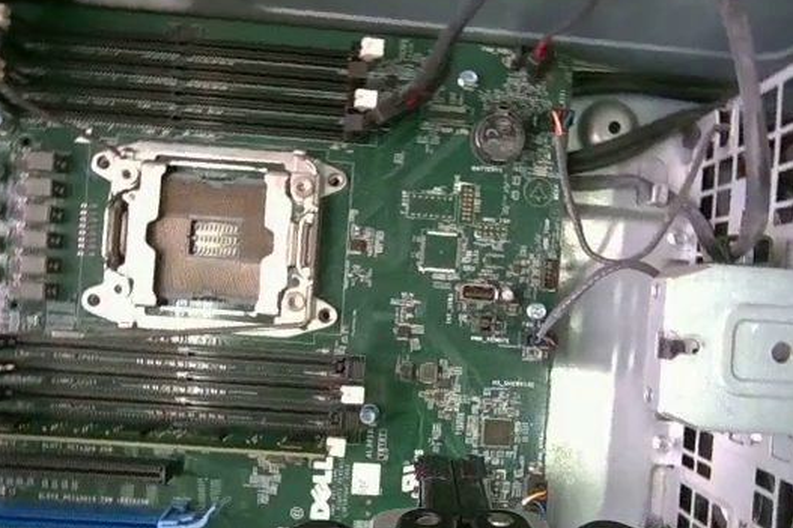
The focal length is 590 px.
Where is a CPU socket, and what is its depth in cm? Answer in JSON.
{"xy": [209, 245], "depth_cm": 24.2}
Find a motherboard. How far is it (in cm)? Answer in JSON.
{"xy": [230, 300], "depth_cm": 24.1}
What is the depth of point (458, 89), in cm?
25.0
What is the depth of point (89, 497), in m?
0.241
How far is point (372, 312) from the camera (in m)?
0.247
